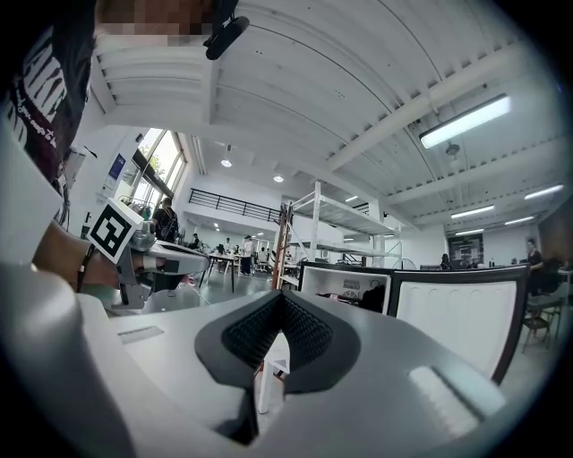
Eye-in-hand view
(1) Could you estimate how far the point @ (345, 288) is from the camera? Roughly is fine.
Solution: 2 feet
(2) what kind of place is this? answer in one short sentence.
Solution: it's a big indoor workspace with white walls and a high white ceiling.
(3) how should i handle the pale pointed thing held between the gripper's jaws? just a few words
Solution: grip it gently, mind the tip
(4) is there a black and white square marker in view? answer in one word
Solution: yes
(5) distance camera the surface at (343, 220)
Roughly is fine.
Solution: 6 feet
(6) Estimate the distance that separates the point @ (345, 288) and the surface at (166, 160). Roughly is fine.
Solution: 21 feet
